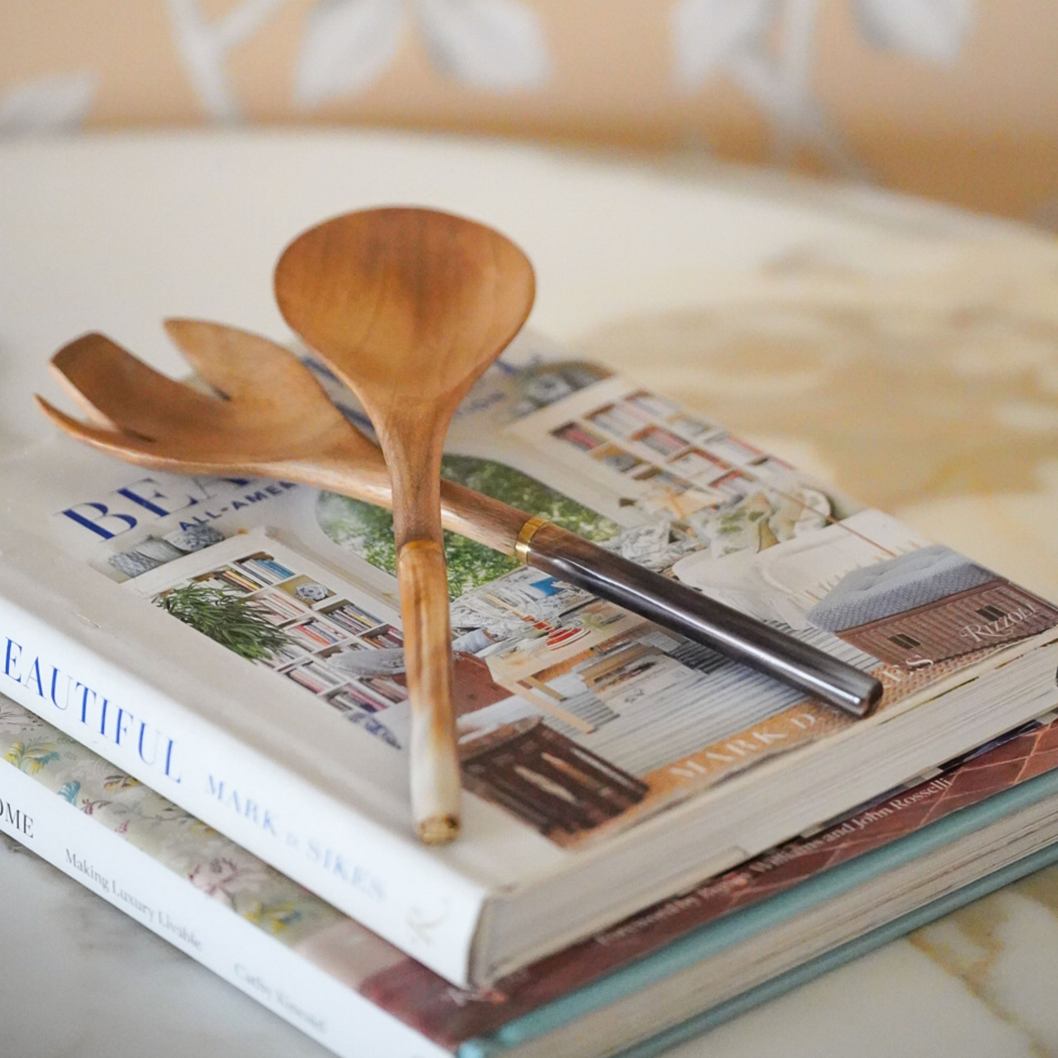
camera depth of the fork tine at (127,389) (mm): 650
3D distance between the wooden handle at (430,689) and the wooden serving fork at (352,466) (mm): 104
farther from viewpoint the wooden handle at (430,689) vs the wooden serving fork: wooden serving fork
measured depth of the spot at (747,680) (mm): 559
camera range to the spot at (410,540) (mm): 575
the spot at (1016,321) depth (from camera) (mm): 828
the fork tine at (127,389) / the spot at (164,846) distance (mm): 159
